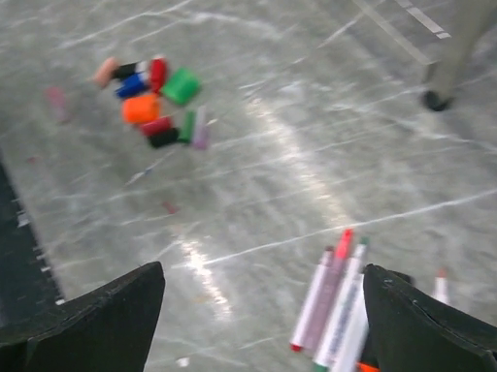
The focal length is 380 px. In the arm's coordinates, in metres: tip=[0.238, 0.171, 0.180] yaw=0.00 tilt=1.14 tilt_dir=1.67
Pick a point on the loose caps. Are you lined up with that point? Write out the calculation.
Loose caps: at (152, 99)
Where the gripper would land if lowered straight down: (311, 300)
Error right in the picture: about -0.150 m
Error up in the picture: about 0.193 m
Picture right, in the arm's axes = (cos(yaw), sin(yaw)) = (cos(0.00), sin(0.00)) = (1.000, 0.000)
Picture up, in the arm's axes = (-sin(yaw), cos(yaw)) = (0.000, 1.000)
Move = error right * picture right + error up * picture up = -0.150 * (1.000, 0.000) + 0.193 * (0.000, 1.000) = (-0.150, 0.193) m
Goal = tip + move = (0.238, 0.171) + (-0.150, 0.193) = (0.088, 0.364) m
Length of the move = sqrt((-0.150)^2 + 0.193^2) = 0.244 m
Lined up (within 0.02 m)? 0.244 >= 0.02, so no
